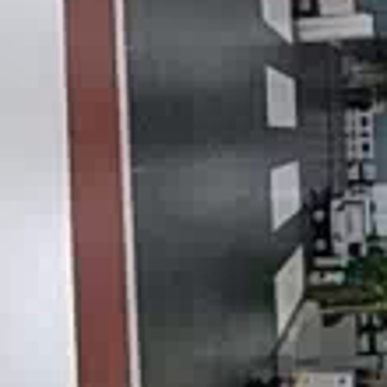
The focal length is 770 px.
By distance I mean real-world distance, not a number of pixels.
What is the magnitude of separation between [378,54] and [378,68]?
0.189m

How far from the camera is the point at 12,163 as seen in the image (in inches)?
23.01

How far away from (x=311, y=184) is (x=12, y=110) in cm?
890.9

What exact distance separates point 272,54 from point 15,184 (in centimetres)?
688.4

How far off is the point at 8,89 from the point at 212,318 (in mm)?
4362

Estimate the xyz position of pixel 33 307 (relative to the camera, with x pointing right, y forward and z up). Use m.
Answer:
(-0.120, 0.611, -0.085)

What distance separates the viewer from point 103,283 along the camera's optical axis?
322.6cm

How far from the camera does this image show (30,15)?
604mm

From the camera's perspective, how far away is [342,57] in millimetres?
10203

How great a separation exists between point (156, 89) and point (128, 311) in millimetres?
1124

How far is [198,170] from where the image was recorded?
4.584 metres

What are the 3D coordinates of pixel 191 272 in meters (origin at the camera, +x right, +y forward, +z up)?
(0.003, 4.431, -0.438)

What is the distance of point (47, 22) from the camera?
0.635m

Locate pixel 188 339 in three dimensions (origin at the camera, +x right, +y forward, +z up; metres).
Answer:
(-0.015, 4.289, -0.783)

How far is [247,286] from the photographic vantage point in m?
5.765

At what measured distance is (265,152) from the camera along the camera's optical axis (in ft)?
21.905

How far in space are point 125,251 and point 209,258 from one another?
54.90 inches

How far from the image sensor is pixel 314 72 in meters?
9.835
